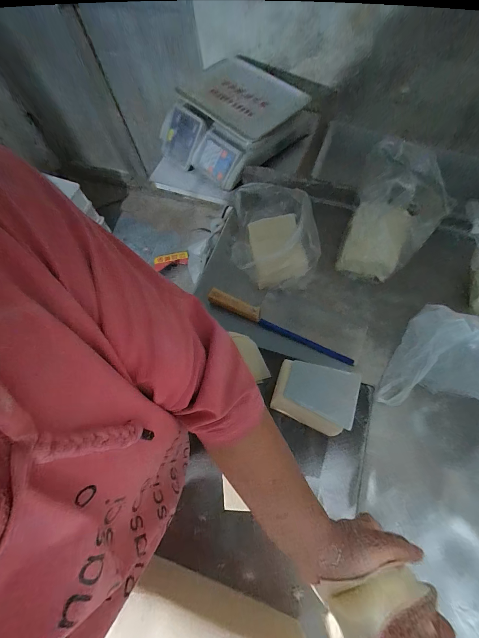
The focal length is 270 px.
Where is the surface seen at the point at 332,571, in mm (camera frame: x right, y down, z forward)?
(90, 243, 257)

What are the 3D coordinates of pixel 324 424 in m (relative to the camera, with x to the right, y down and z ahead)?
(0.129, 0.160, 0.404)

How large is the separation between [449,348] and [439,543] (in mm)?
309

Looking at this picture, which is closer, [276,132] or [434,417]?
[434,417]

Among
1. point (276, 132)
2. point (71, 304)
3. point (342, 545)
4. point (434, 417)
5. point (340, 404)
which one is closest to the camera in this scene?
point (71, 304)

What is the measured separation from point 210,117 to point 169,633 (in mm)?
987

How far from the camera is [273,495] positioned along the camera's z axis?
0.267 metres

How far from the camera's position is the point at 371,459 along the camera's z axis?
0.448 m

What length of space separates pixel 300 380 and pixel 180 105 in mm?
793

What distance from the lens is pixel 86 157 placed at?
1679mm

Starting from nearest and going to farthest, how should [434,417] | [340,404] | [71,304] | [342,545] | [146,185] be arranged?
[71,304]
[342,545]
[340,404]
[434,417]
[146,185]

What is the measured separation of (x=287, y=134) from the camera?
2.289ft

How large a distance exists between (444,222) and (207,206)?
116.2 centimetres

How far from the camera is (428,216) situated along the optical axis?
0.473 metres

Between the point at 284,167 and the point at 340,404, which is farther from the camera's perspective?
the point at 284,167

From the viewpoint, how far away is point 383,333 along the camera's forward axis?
0.536 meters

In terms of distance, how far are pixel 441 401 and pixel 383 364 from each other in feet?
0.355

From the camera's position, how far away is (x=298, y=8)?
2.059ft

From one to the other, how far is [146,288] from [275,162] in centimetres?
72.5

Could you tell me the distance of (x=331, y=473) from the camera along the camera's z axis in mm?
433

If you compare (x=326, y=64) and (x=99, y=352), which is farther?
(x=326, y=64)

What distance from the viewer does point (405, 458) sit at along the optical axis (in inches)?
17.82

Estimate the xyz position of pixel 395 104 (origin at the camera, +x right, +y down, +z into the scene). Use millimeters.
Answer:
(471, -651, 809)
